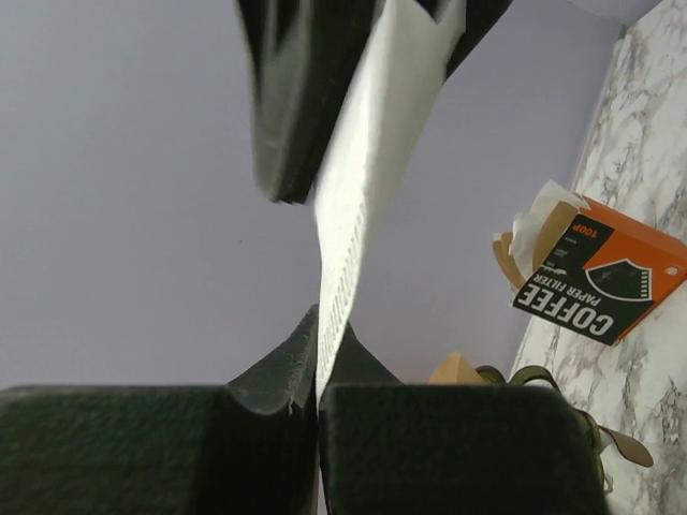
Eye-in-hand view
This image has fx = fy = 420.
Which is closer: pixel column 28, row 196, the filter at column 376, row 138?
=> The filter at column 376, row 138
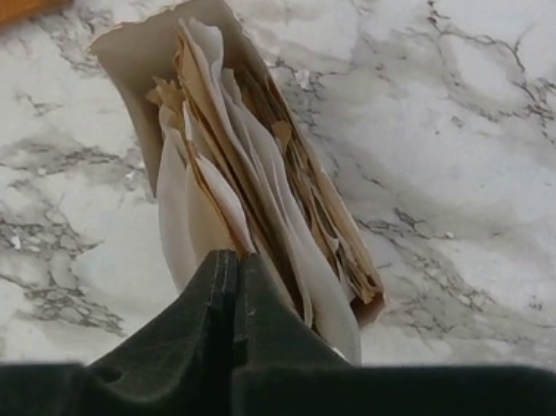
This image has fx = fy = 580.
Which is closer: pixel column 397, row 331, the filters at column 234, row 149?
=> The filters at column 234, row 149
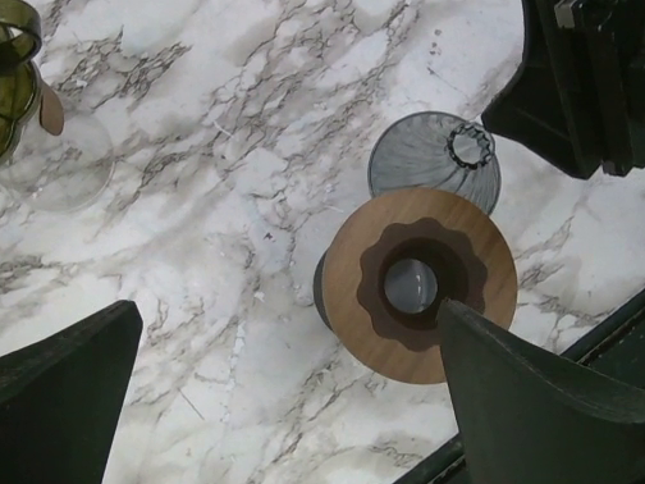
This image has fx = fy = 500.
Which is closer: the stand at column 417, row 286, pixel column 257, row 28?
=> The stand at column 417, row 286
